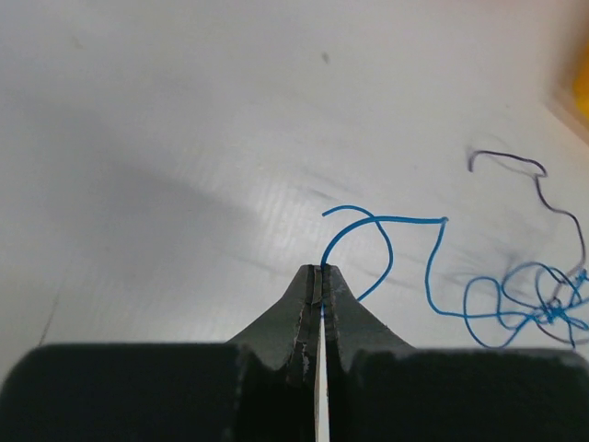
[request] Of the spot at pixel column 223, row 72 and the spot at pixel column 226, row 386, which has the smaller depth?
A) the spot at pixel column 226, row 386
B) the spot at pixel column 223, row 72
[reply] A) the spot at pixel column 226, row 386
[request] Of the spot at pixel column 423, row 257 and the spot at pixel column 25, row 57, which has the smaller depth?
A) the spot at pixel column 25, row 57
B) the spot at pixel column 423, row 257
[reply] A) the spot at pixel column 25, row 57
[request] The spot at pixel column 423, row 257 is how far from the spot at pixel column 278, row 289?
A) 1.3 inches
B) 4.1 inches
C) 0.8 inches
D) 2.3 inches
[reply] B) 4.1 inches
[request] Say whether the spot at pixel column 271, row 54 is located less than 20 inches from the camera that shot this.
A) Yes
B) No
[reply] A) Yes
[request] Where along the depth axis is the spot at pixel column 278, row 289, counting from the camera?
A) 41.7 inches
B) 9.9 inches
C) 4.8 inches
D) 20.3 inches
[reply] B) 9.9 inches
